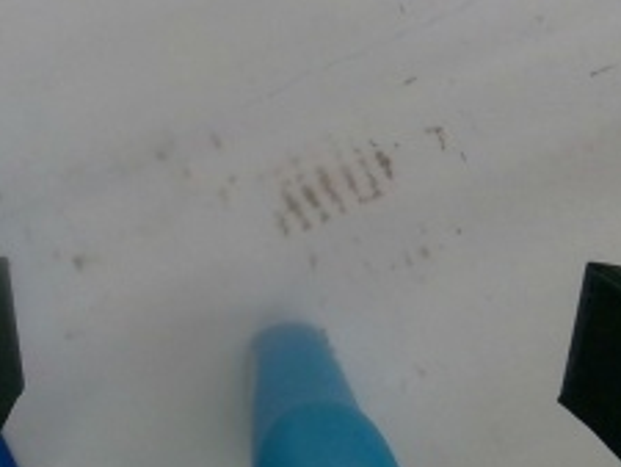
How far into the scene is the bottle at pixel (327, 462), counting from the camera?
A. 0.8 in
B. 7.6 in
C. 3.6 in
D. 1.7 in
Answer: B
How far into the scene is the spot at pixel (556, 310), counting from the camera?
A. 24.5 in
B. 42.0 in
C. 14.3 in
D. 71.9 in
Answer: C
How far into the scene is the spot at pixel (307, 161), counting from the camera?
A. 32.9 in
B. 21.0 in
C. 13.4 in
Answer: C
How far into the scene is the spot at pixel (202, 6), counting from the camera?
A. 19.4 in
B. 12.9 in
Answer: B
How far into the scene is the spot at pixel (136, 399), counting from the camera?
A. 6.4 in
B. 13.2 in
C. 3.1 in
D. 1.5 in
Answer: B
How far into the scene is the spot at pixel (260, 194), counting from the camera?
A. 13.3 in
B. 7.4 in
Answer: A
